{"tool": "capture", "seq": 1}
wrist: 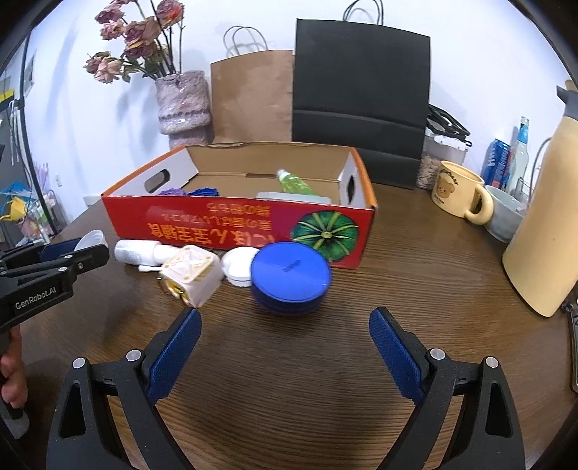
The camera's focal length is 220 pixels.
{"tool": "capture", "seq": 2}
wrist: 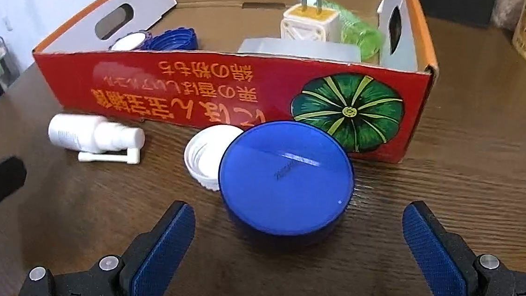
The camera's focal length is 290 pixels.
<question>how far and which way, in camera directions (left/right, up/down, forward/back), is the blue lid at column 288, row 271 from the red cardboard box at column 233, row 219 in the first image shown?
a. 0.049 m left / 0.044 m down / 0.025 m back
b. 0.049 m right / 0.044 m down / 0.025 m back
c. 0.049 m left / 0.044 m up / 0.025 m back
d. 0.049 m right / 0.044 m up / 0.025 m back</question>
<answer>b</answer>
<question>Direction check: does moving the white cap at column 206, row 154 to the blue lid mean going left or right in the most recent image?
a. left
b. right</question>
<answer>b</answer>
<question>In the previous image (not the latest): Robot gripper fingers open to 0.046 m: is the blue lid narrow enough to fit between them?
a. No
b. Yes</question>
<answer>a</answer>
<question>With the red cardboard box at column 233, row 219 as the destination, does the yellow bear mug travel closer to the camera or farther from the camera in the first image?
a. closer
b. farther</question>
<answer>a</answer>
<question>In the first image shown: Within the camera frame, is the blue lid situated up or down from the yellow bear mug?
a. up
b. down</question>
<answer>b</answer>
